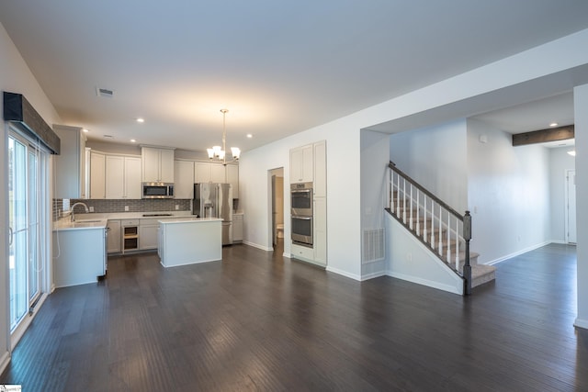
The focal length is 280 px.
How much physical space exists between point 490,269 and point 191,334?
4476 millimetres

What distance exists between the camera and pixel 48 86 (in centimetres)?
343

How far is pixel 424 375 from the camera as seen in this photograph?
6.81ft

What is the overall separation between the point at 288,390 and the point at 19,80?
3596 mm

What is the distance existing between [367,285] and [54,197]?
4.90m

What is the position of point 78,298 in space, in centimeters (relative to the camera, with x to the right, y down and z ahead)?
(-288, 138, 374)

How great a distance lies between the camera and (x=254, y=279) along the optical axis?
4.58 metres

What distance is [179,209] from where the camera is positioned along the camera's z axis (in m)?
7.90

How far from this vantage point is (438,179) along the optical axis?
17.8ft

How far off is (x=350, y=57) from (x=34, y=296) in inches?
183

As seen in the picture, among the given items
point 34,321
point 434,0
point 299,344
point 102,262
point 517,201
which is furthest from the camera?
point 517,201

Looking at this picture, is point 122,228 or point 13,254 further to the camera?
point 122,228

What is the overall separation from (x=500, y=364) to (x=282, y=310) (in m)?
2.08

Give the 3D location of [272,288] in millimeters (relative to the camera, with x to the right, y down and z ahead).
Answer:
(-318, 1368, 4125)

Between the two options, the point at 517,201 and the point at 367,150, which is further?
the point at 517,201

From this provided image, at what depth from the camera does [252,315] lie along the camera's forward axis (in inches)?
125

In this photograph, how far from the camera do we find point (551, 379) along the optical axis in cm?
203

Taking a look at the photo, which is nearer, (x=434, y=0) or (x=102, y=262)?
(x=434, y=0)

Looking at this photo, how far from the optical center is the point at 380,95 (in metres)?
3.78

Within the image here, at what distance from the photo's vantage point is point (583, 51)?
2.35 m

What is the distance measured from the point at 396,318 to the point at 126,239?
623 centimetres

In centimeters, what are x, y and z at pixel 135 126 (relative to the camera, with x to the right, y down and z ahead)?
(-297, -131, 525)

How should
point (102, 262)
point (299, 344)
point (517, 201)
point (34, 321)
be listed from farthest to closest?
1. point (517, 201)
2. point (102, 262)
3. point (34, 321)
4. point (299, 344)
